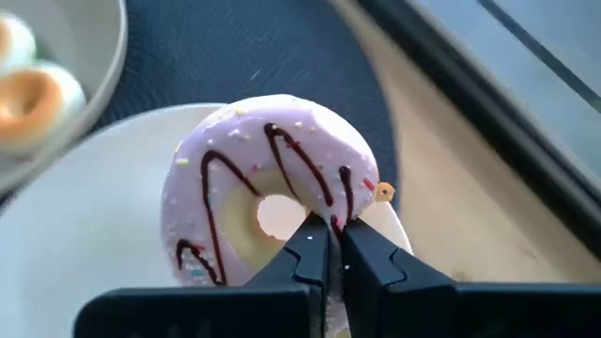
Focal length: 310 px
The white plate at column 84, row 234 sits 156 mm from the camera.
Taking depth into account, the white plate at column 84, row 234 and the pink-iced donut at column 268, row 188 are 121 mm apart.
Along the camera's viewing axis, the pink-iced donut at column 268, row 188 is 98 mm out.
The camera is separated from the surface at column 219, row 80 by 197 mm.
